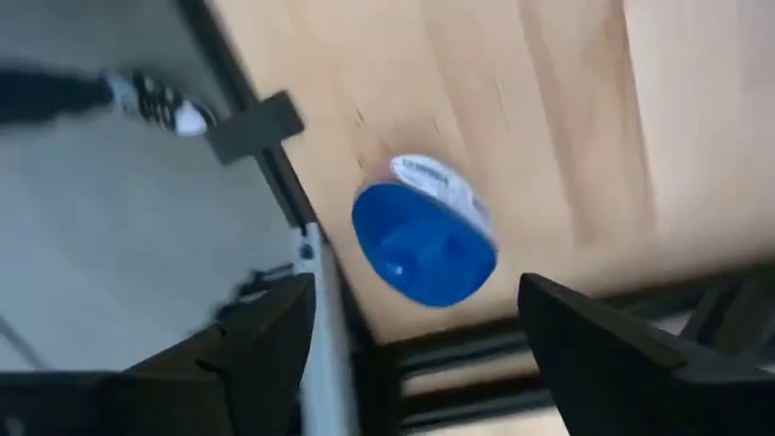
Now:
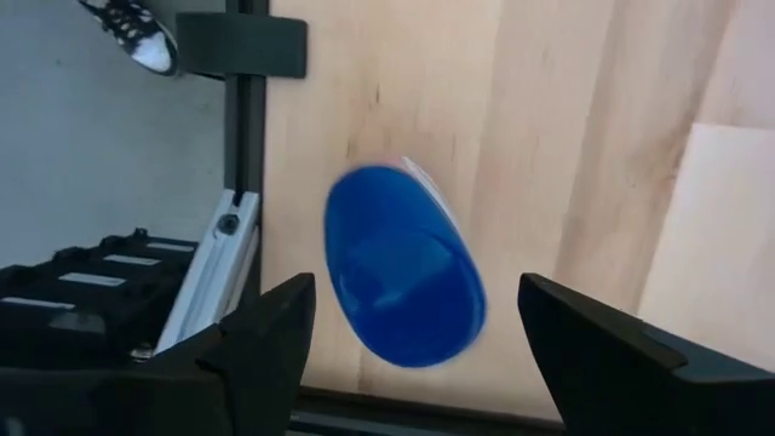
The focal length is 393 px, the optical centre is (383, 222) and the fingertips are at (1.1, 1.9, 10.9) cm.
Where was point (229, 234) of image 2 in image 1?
[310, 258]
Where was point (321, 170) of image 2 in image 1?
[348, 185]
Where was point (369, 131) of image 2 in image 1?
[367, 143]
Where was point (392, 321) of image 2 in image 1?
[425, 275]
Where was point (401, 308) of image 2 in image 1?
[428, 266]
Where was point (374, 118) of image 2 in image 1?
[366, 132]
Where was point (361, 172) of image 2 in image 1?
[369, 192]
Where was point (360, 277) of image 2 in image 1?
[391, 257]
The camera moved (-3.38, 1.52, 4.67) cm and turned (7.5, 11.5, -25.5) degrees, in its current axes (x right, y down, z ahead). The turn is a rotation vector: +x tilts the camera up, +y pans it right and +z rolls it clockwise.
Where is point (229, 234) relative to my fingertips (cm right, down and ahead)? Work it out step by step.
In image 1: (310, 258)
Lens distortion: small
With the camera's turn undone = (310, 258) rotated by (-7.5, -11.5, 25.5) degrees = (204, 257)
Shift in x = 204 - 229 = -25 px
Pixels from centre = 204 - 383 = -179 px
Depth = (focal length × move right - pixels from centre × move ahead) / shift = (393 × (-3.38) - (-179) × 4.67) / (-25) = (-1328.34 - (-835.93)) / (-25) = -492.41 / (-25) = 19.7 cm
Right of the camera = (x - centre x) × depth / focal length = (229 - 383) × 19.7 / 393 = -7.7 cm
Down from the camera = (y - centre y) × depth / focal length = (234 - 222) × 19.7 / 393 = 0.6 cm
From the fingertips = (right, down, depth) - fingertips = (-7.7, 0.6, 19.7) - (1.1, 1.9, 10.9) = (-8.8, -1.3, 8.8) cm
Would the fingertips close on that exact spot? no
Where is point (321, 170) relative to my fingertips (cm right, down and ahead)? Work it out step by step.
In image 1: (348, 185)
Lens distortion: small
With the camera's turn undone = (348, 185) rotated by (-7.5, -11.5, 25.5) degrees = (278, 205)
Shift in x = 278 - 321 = -43 px
Pixels from centre = 278 - 383 = -105 px
Depth = (focal length × move right - pixels from centre × move ahead) / shift = (393 × (-3.38) - (-105) × 4.67) / (-43) = (-1328.34 - (-490.35)) / (-43) = -837.99 / (-43) = 19.5 cm
Right of the camera = (x - centre x) × depth / focal length = (321 - 383) × 19.5 / 393 = -3.1 cm
Down from the camera = (y - centre y) × depth / focal length = (170 - 222) × 19.5 / 393 = -2.6 cm
From the fingertips = (right, down, depth) - fingertips = (-3.1, -2.6, 19.5) - (1.1, 1.9, 10.9) = (-4.2, -4.5, 8.6) cm
Would the fingertips close on that exact spot? no
